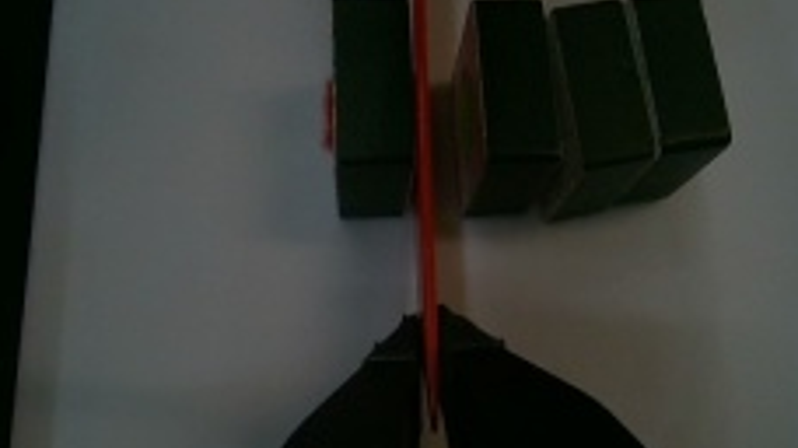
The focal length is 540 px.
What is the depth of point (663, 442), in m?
0.158
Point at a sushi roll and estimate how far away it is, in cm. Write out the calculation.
Location: (600, 99)
Opposite edges: (561, 109), (652, 112)
Size in the image = sqrt((652 - 561)^2 + (112 - 109)^2) = 91 px
Real size ≈ 2.3 cm
Distance from the camera = focal length * real size / size in the image = 540 * 2.3 / 91 = 13.6 cm
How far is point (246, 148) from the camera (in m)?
0.164
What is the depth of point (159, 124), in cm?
16.3
